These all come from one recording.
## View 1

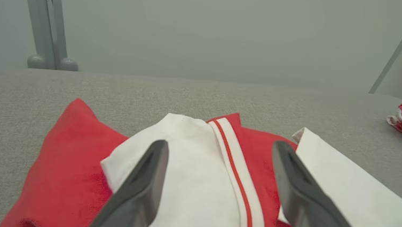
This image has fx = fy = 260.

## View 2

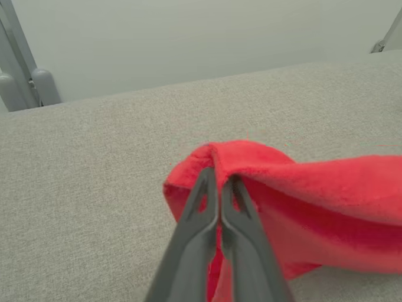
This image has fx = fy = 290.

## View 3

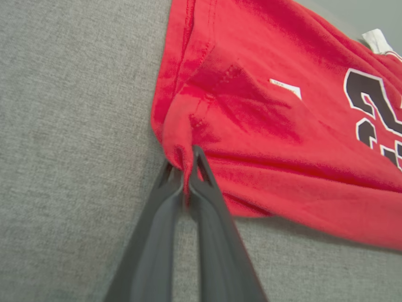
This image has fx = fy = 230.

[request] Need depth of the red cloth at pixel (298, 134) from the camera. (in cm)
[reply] 14.8
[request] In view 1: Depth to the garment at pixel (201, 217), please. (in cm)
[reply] 16.3
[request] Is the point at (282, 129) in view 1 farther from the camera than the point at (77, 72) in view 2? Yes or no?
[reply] No
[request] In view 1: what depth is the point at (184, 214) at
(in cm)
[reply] 16.1
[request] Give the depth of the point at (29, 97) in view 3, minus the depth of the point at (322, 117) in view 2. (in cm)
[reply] -27.9
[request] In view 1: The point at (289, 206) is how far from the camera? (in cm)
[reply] 8.2
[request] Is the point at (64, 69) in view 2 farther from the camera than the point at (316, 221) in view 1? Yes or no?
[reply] Yes
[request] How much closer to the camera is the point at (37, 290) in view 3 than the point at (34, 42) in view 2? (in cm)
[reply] 46.7
